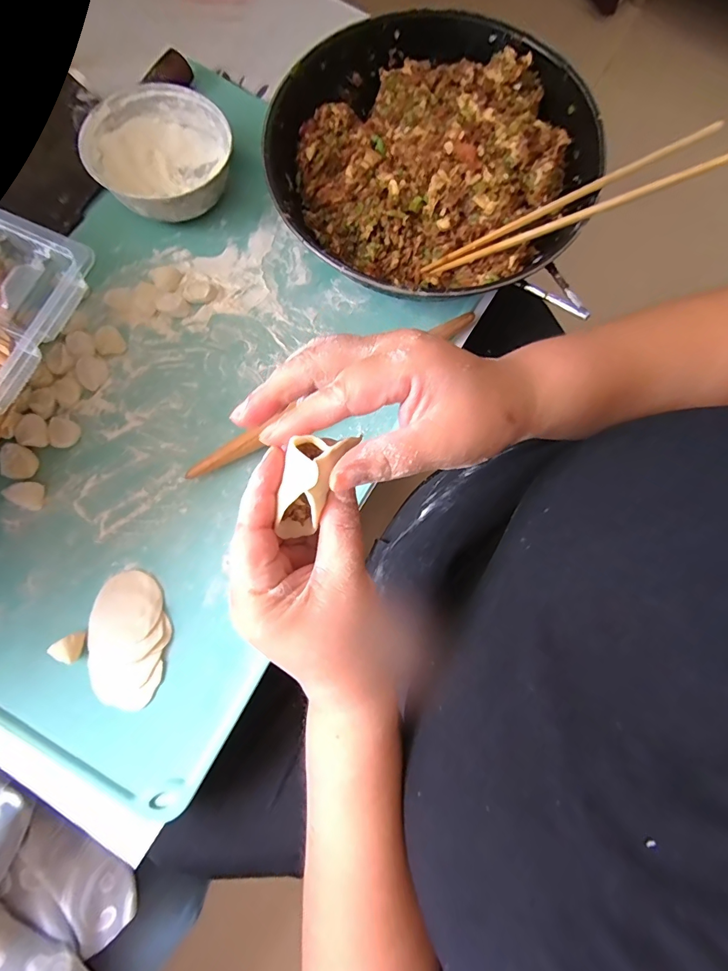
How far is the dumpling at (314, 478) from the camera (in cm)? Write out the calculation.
Edges: (327, 438), (278, 537)
Actual span ~ 5.2 cm
Span in pixels = sqrt((327 - 278)**2 + (537 - 438)**2) = 110 px
Focal length ~ 420 px
Depth = focal length * actual span / span in pixels = 420 * 5.2 / 110 = 19.9 cm
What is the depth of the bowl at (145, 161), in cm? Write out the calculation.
Edges: (77, 151), (232, 151)
Actual span ~ 16.6 cm
Span in pixels = 232 - 77 = 155 px
Depth = focal length * actual span / span in pixels = 420 * 16.6 / 155 = 45.0 cm
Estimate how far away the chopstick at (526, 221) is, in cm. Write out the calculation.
Edges: (420, 271), (723, 125)
Actual span ~ 30.5 cm
Span in pixels = sqrt((723 - 420)**2 + (271 - 125)**2) = 336 px
Depth = focal length * actual span / span in pixels = 420 * 30.5 / 336 = 38.1 cm
